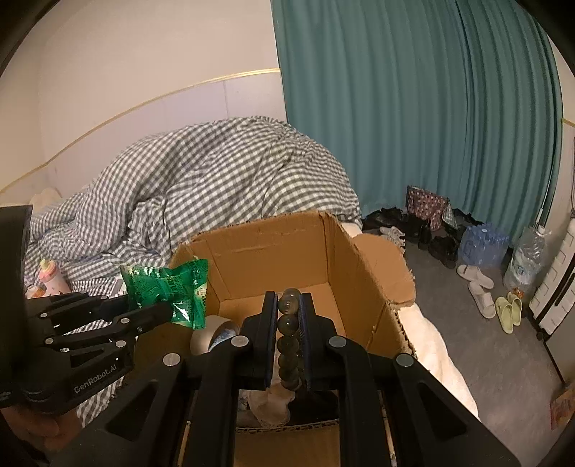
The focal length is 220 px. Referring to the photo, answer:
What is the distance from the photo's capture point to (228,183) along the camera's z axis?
463 millimetres

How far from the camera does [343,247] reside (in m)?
0.275

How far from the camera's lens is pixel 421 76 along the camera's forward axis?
1043 millimetres

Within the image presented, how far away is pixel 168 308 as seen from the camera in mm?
156

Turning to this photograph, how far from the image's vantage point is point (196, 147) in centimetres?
49.6

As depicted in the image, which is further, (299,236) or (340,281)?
(299,236)

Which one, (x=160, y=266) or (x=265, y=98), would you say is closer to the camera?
(x=160, y=266)

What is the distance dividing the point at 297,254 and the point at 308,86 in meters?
1.209

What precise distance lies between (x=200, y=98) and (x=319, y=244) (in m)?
1.203

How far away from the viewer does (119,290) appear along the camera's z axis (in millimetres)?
450

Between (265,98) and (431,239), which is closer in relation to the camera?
(265,98)

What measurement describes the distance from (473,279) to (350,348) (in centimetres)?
145.2

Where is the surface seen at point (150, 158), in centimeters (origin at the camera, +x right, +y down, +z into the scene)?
(-33.4, -19.9, 43.9)

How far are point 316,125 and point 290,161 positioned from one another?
2.965 feet

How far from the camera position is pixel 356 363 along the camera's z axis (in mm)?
65

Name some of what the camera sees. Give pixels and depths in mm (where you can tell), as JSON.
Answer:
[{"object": "bed", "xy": [216, 172], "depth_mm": 469}, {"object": "bead bracelet", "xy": [288, 341]}]

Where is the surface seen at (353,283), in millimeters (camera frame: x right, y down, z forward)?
(77, 51, 250)

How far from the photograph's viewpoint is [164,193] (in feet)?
1.583
